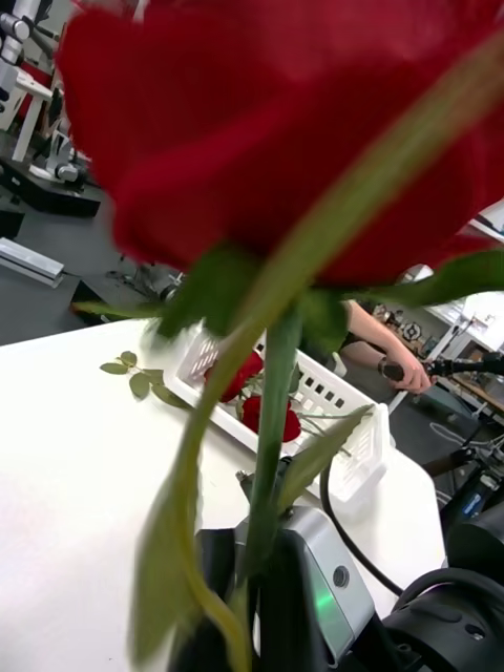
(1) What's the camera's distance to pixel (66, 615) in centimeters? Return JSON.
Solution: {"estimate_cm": 32.8}
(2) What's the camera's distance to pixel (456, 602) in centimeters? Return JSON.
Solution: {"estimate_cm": 18.2}
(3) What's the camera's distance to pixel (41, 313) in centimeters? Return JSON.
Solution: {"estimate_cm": 206.4}
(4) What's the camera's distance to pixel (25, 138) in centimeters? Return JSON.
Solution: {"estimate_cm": 376.4}
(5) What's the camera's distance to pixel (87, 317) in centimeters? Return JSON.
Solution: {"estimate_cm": 223.1}
